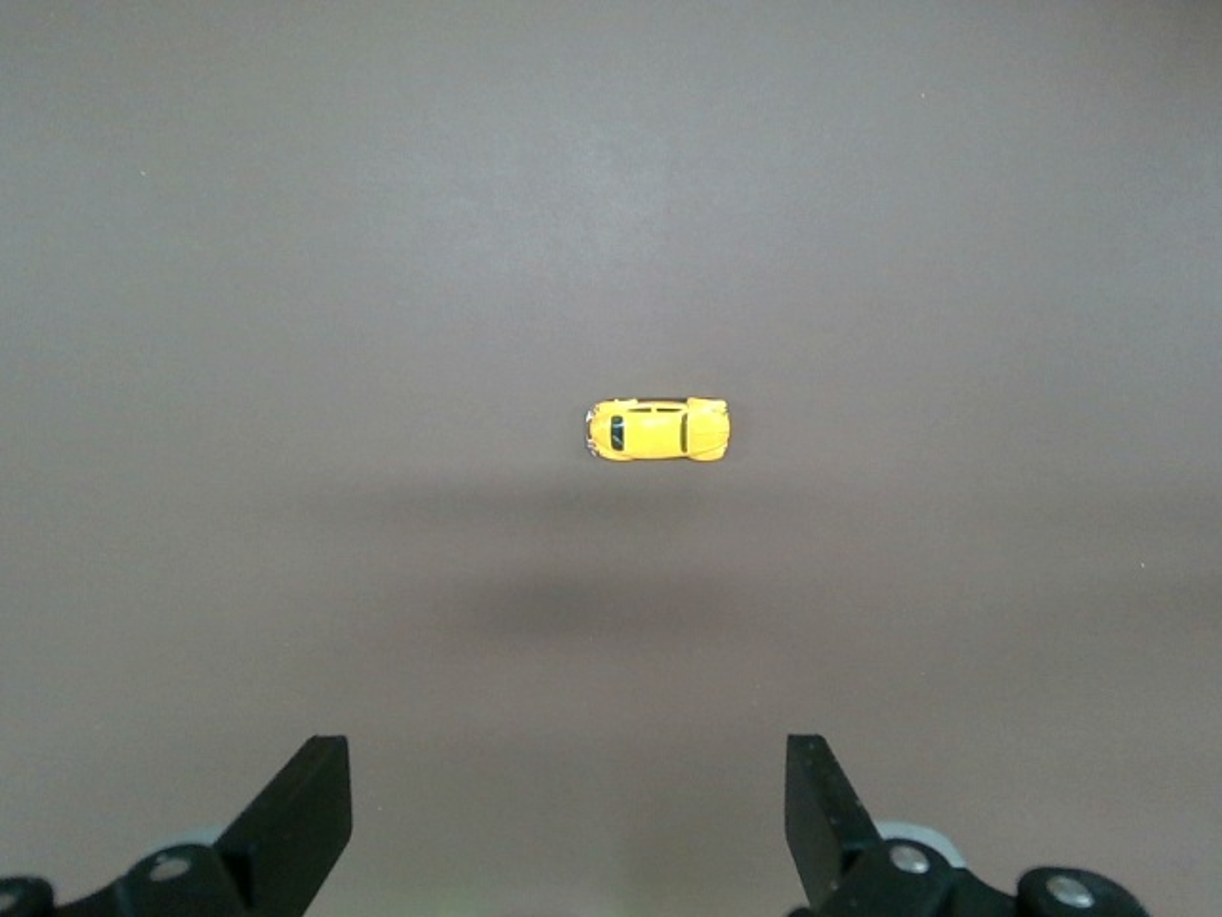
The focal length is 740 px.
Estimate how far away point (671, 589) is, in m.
0.606
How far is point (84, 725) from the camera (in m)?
0.612
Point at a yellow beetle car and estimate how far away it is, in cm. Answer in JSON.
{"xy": [625, 428], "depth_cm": 54.9}
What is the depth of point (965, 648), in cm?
62.4
